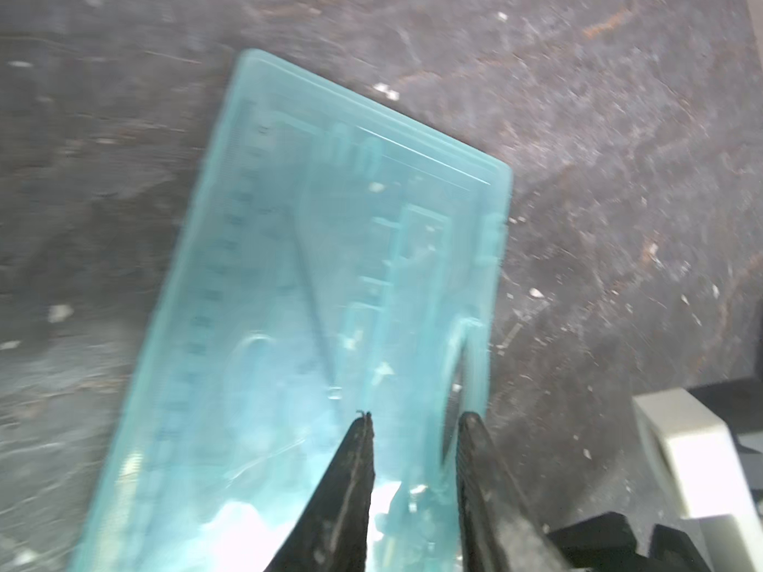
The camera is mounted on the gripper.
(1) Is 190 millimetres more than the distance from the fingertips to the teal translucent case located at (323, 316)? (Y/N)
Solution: Y
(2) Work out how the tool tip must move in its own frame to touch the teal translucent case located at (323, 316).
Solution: 44 millimetres left / 25 millimetres down / 80 millimetres forward
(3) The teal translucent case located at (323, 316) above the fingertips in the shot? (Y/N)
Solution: Y
